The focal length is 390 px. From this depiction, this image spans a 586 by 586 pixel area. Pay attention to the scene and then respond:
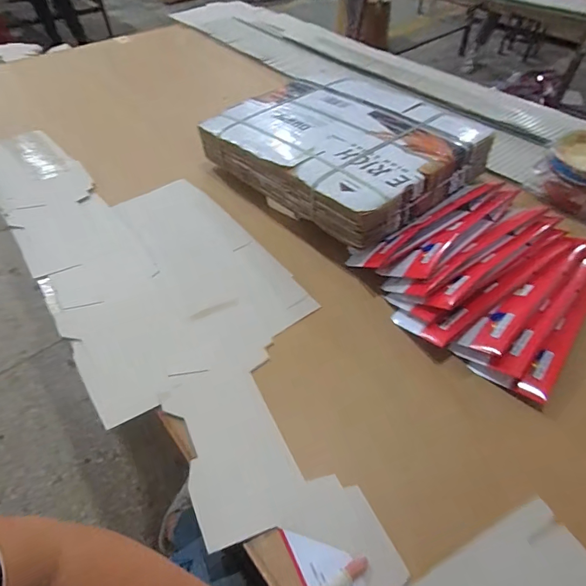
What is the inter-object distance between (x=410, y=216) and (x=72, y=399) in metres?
1.196

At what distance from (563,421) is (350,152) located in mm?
567

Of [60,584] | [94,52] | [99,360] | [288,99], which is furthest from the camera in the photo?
[94,52]

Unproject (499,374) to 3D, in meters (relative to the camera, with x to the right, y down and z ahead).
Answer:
(0.297, 0.118, 0.568)

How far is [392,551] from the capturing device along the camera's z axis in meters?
0.445

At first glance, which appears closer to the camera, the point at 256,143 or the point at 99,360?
the point at 99,360

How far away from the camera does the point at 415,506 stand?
1.743 feet

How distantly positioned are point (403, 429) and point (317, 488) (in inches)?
7.38

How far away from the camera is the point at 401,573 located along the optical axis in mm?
430

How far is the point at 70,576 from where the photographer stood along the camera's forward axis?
0.311 metres

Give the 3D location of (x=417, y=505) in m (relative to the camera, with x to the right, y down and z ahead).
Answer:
(0.168, 0.286, 0.531)

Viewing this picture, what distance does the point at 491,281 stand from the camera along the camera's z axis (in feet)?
2.128

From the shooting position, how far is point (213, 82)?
1.423 m

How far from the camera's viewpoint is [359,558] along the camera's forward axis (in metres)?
0.439

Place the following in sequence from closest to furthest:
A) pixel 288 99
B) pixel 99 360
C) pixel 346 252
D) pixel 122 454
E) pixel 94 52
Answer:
pixel 99 360 → pixel 346 252 → pixel 288 99 → pixel 122 454 → pixel 94 52

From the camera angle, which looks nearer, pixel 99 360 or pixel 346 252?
pixel 99 360

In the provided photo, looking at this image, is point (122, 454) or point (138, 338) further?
point (122, 454)

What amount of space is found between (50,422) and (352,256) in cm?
111.3

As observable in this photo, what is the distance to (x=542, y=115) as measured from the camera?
1033 mm

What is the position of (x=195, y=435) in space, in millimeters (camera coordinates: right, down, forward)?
(-132, 191, 530)

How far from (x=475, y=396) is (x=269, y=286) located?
375 millimetres

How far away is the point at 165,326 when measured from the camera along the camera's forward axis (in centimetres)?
65.4

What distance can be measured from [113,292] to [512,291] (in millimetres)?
678
